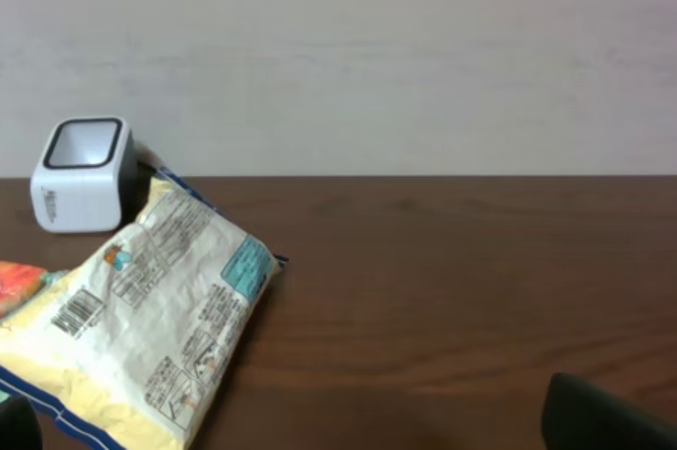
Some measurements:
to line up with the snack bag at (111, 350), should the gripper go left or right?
Left.

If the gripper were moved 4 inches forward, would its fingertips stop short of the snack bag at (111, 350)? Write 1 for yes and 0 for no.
1

